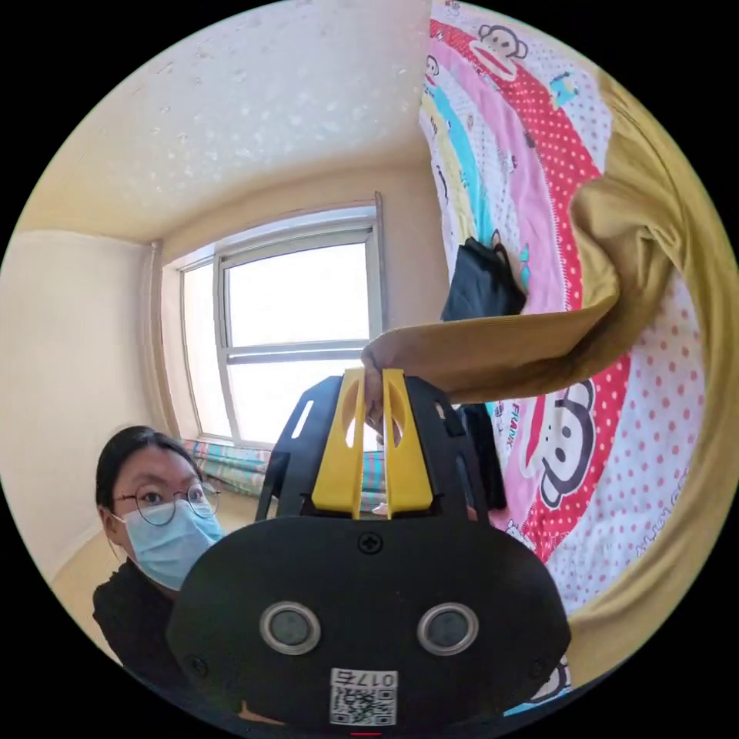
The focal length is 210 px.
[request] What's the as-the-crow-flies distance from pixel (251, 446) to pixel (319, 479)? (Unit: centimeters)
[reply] ~192.1 centimeters
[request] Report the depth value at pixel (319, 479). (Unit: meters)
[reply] ~0.065 meters
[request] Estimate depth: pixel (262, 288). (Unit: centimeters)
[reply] ~140.6 centimeters
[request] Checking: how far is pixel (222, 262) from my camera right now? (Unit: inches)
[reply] ~53.8 inches
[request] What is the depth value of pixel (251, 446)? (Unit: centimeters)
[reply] ~161.2 centimeters
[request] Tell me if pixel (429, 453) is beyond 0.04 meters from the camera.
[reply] yes
